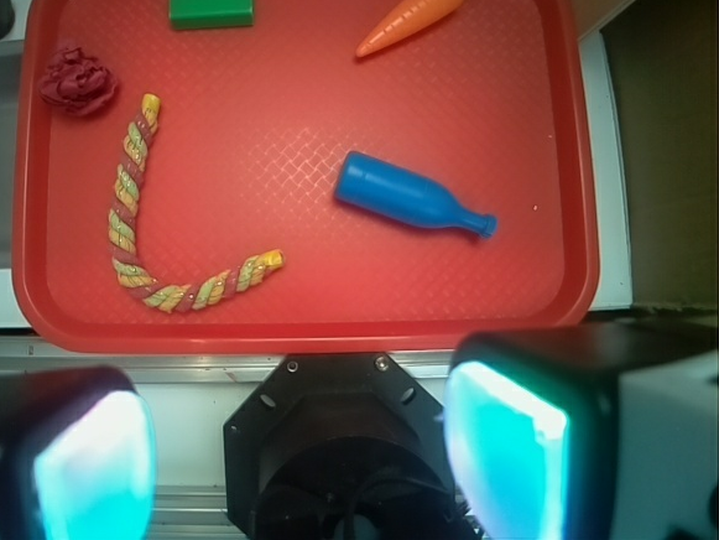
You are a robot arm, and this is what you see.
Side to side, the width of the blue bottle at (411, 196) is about 3 centimetres.
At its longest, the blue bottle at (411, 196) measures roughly 11 centimetres.
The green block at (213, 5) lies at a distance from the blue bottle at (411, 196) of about 19 centimetres.
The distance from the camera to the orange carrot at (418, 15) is 27 centimetres.
